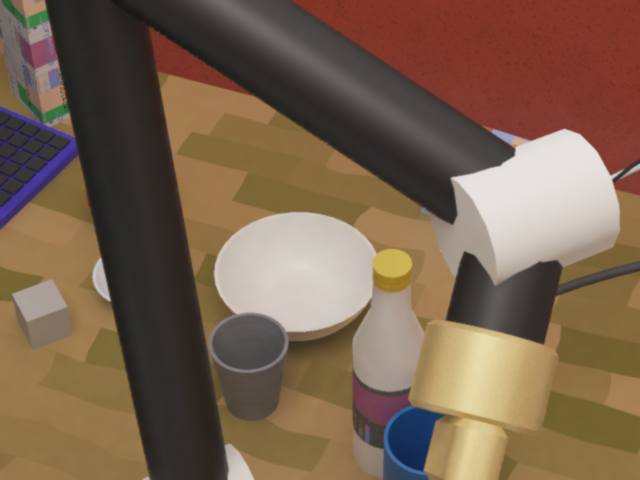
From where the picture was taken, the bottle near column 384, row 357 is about 4.3 ft away.
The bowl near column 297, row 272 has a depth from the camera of 5.2 ft.
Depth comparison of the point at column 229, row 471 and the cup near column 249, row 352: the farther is the cup near column 249, row 352.
